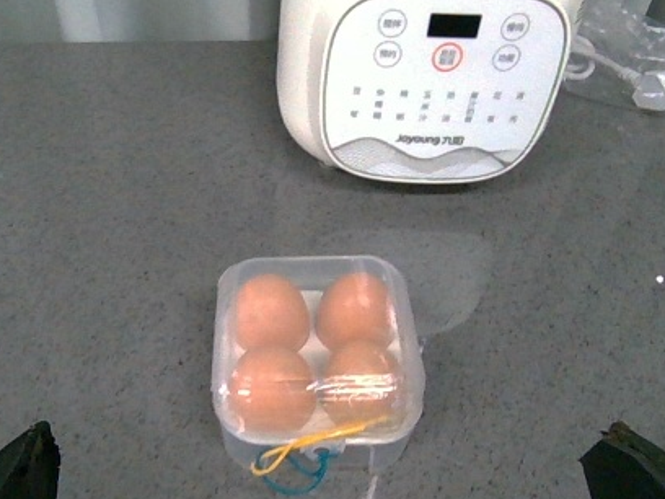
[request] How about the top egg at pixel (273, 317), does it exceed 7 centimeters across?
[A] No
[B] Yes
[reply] A
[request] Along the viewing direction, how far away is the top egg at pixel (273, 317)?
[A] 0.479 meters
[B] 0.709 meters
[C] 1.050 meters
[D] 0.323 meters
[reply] D
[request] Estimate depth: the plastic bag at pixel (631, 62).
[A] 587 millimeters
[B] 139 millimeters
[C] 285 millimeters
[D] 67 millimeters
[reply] A
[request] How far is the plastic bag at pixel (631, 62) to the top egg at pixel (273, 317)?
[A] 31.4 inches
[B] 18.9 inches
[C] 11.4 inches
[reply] B
